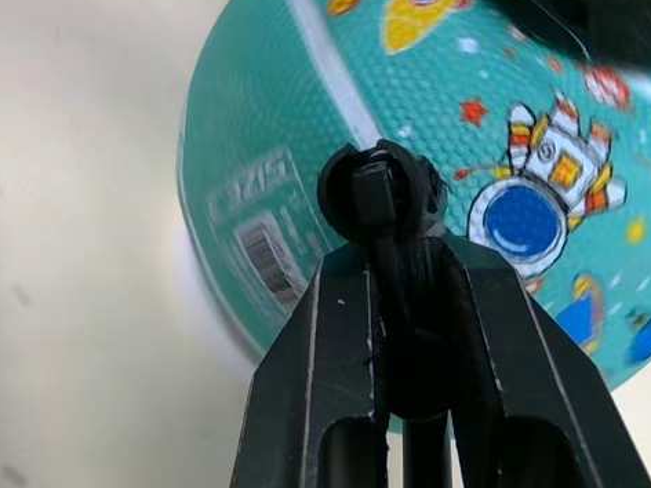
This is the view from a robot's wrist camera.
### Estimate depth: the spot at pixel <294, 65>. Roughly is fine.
I'd estimate 0.11 meters.

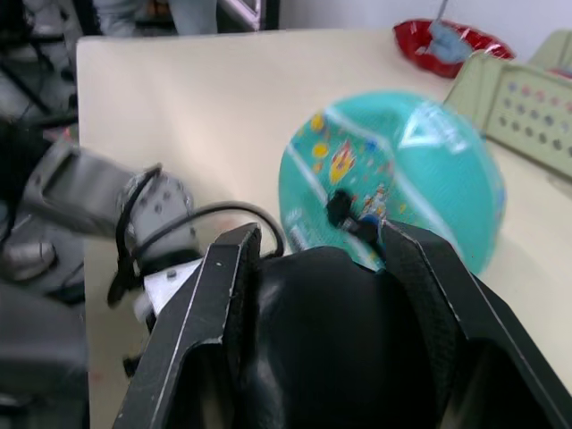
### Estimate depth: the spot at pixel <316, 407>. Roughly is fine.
I'd estimate 0.06 meters.

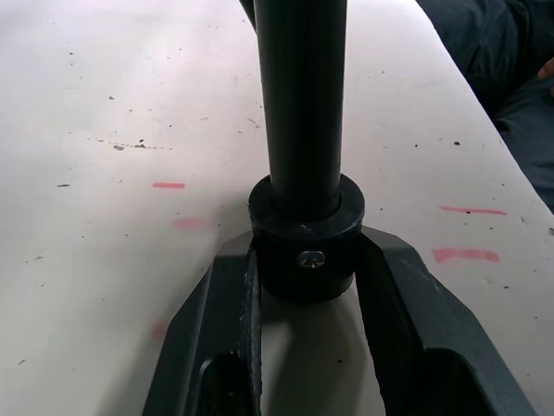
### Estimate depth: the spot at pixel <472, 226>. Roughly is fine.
I'd estimate 0.12 meters.

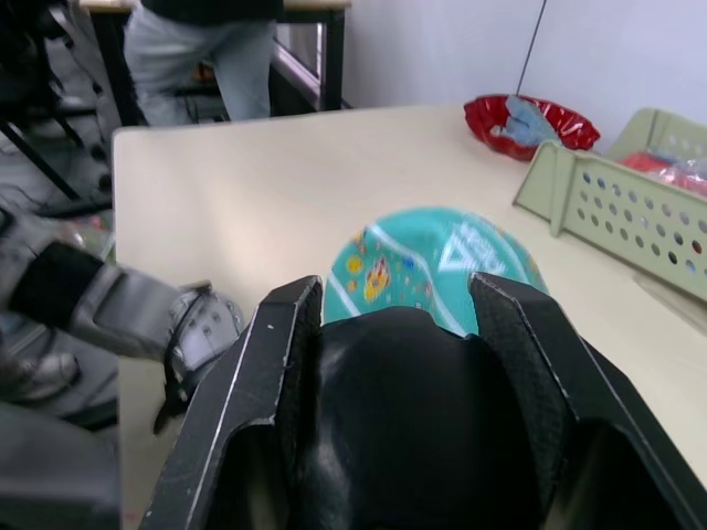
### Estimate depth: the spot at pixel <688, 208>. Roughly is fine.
I'd estimate 0.43 meters.

